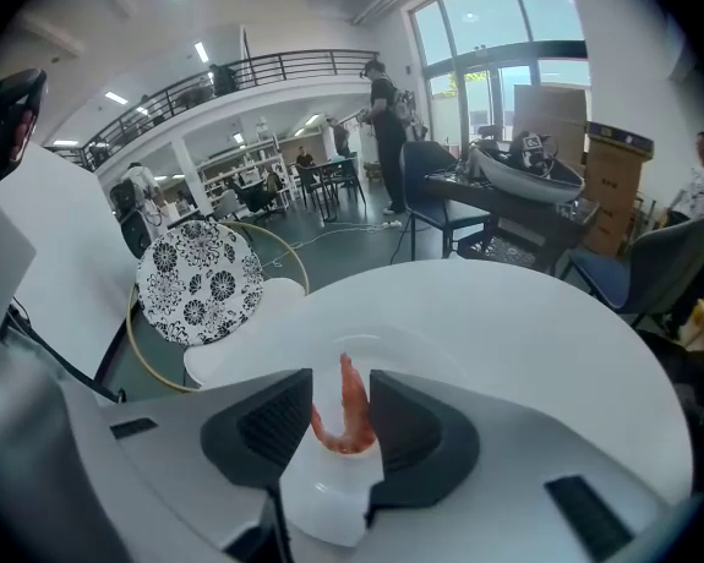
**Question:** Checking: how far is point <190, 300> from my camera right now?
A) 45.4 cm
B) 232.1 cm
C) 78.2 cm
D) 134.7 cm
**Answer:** A

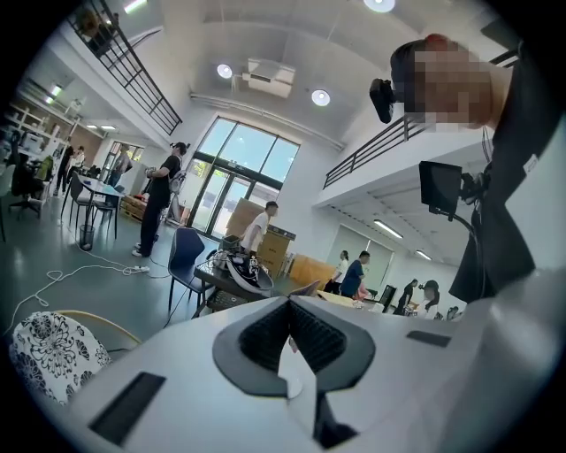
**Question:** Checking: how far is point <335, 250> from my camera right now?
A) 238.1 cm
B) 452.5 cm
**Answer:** B

